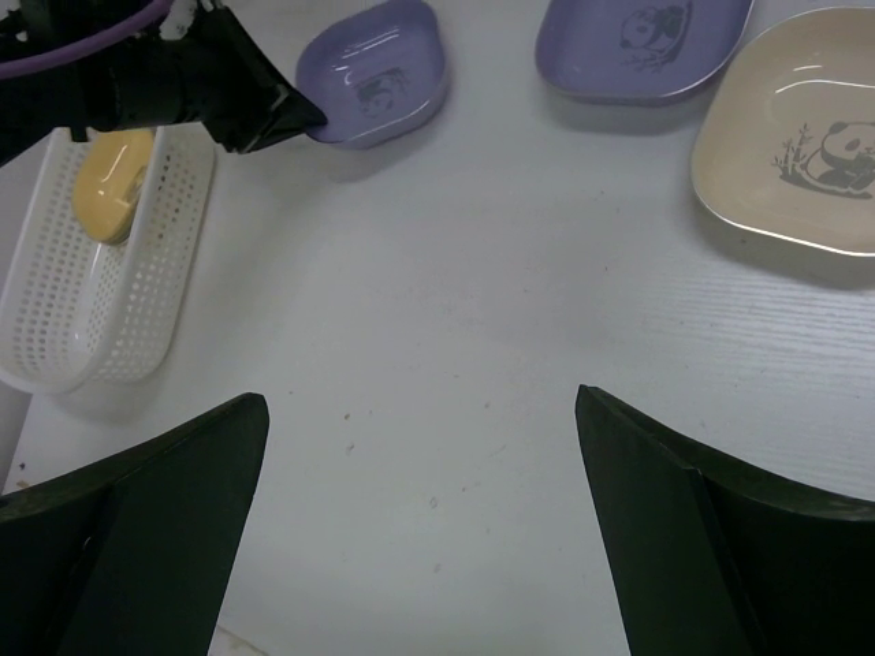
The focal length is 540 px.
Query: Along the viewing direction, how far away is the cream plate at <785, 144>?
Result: 338 millimetres
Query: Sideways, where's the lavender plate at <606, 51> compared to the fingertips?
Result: Right by 134 millimetres
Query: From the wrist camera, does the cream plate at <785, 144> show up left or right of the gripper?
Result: Right
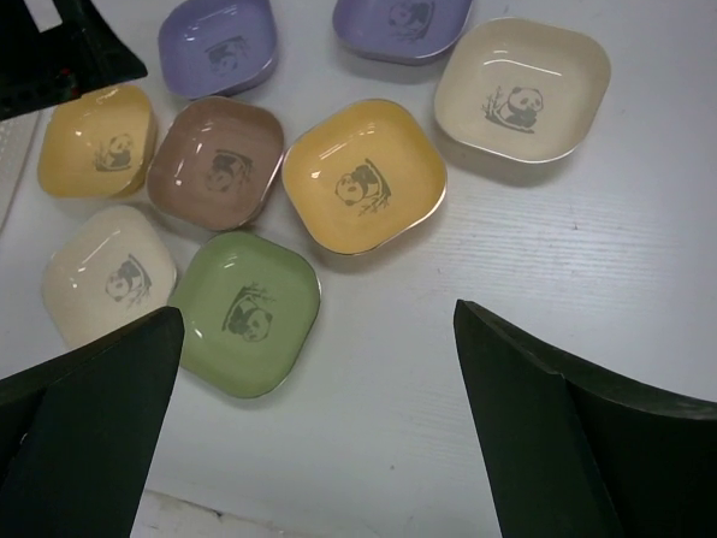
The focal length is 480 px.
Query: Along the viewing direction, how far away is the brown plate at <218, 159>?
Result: 533 millimetres
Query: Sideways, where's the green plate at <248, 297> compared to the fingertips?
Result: Left by 80 millimetres
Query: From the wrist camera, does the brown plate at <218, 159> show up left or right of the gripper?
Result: Left
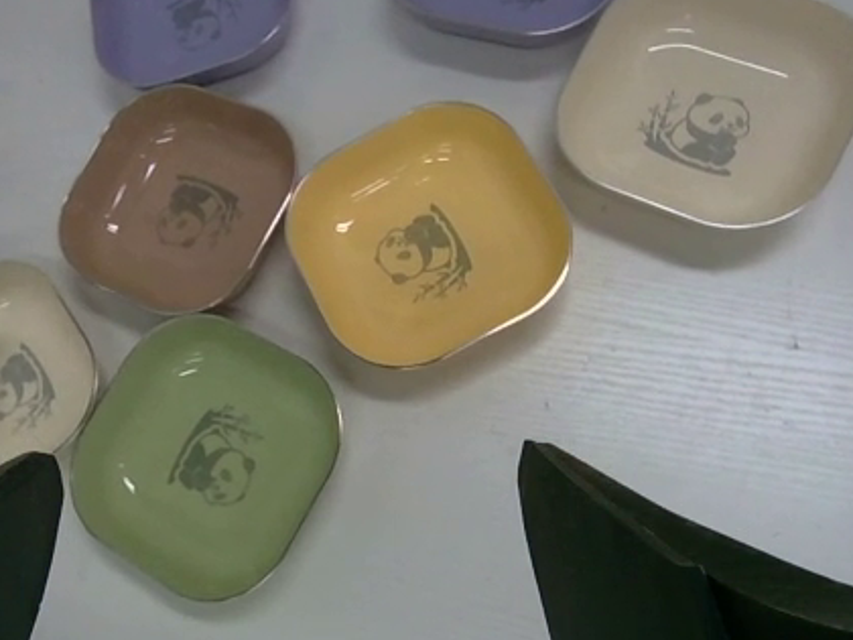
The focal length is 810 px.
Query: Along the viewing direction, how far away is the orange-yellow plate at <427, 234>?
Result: 475 millimetres
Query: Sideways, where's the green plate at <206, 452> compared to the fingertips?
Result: Left by 59 millimetres
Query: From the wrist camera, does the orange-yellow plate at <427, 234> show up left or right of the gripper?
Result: Right
